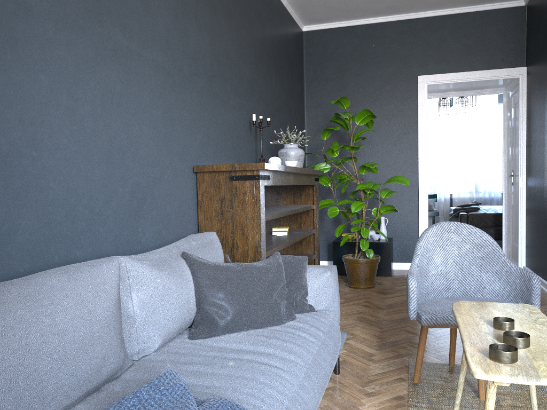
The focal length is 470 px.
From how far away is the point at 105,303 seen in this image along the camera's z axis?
1.47m

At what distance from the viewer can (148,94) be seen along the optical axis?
241cm

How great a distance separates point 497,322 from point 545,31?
13.1 feet

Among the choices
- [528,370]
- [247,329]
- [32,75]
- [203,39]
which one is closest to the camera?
[528,370]

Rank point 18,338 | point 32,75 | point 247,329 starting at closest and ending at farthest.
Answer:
point 18,338 → point 32,75 → point 247,329

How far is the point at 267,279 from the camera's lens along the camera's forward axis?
2081 mm

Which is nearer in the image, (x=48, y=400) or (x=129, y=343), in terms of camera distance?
(x=48, y=400)

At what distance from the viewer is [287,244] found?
3.53 meters

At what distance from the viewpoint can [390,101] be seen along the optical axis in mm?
5637

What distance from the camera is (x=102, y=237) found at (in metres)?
2.04

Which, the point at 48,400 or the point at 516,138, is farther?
the point at 516,138

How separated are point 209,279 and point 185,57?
149 cm

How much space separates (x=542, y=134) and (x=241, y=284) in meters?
3.89

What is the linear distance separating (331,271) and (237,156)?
4.92 ft

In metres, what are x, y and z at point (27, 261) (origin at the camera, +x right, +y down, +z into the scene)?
(-0.85, 0.17, 1.65)

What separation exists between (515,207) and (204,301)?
5.24 metres

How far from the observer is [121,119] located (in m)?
2.18

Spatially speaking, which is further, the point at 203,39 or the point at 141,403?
the point at 203,39

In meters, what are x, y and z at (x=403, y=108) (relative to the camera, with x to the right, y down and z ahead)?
(1.53, -1.24, 5.60)

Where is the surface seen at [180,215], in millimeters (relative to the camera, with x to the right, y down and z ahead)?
(-538, 16, 2733)

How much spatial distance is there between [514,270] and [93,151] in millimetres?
2119

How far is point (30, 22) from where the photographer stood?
1664 millimetres

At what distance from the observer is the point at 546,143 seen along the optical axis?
4434 millimetres
